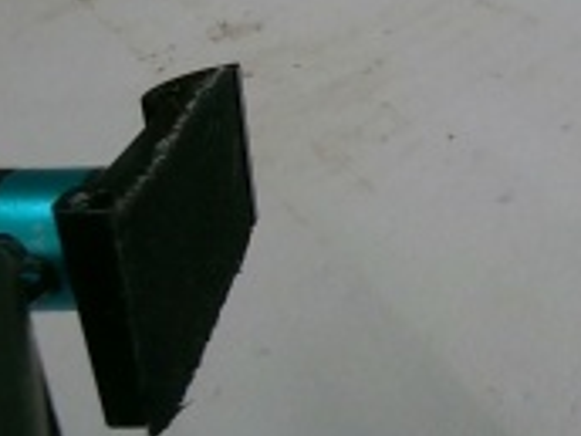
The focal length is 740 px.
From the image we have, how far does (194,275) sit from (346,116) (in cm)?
15.9

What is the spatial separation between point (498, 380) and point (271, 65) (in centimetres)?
14.8

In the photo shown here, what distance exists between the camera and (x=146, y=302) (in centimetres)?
8.3

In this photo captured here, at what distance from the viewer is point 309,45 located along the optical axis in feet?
0.91

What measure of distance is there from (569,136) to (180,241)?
0.17m

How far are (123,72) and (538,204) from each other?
0.528 feet

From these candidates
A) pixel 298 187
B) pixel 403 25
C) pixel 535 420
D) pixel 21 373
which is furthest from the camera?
pixel 403 25

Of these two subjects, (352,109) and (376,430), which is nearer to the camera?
(376,430)

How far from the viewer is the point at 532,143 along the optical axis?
0.733ft

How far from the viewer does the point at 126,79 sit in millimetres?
280

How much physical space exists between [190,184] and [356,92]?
0.17 metres

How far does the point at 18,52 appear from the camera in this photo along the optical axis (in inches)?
11.93

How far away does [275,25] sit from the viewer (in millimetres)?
290

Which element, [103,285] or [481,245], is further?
[481,245]

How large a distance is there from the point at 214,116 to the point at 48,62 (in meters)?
0.21

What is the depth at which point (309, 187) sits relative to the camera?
22.7 cm

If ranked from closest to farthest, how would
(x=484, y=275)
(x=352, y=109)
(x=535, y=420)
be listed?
(x=535, y=420), (x=484, y=275), (x=352, y=109)

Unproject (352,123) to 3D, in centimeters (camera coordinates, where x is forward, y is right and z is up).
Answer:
(24.4, 2.1, 3.1)

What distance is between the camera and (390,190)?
0.22 m

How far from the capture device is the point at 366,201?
0.721ft

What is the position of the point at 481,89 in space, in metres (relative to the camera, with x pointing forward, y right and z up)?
(0.245, 0.066, 0.044)

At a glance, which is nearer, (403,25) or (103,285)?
(103,285)

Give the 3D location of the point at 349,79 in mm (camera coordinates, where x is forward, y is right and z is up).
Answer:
(260, 21, 49)
